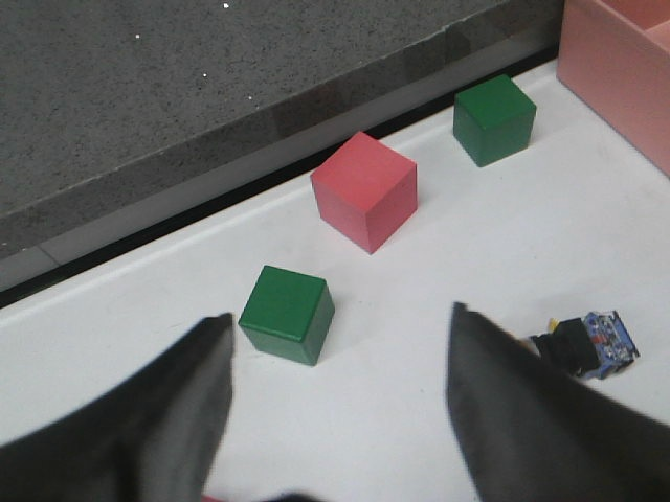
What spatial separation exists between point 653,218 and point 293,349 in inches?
11.62

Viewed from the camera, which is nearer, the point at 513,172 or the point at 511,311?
the point at 511,311

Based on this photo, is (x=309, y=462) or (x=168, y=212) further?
(x=168, y=212)

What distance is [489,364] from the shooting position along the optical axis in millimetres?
94

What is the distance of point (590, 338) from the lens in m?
0.33

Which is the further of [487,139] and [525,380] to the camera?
[487,139]

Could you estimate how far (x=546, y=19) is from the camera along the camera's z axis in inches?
18.01

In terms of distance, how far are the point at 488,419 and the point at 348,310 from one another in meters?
0.31

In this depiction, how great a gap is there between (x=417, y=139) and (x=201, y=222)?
216 millimetres

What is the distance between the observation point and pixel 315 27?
0.45 metres

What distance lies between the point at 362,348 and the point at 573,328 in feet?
0.47

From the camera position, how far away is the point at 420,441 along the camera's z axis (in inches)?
13.38

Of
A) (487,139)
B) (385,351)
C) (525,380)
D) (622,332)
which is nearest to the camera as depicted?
(525,380)

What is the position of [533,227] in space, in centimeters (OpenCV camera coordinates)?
(16.0, 0.0, 41.7)

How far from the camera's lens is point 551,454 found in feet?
0.24

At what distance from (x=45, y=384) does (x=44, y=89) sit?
0.25m

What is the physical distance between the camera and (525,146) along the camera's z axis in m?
0.46

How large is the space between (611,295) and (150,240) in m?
0.39

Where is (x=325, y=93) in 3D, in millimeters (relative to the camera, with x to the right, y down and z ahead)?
(-9, -108, 414)

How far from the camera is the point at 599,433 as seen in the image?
68mm

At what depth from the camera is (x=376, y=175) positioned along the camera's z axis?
39.4cm

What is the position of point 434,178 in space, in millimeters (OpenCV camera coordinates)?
(89, -44, 459)

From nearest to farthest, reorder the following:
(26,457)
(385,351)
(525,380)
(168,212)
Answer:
(26,457)
(525,380)
(385,351)
(168,212)
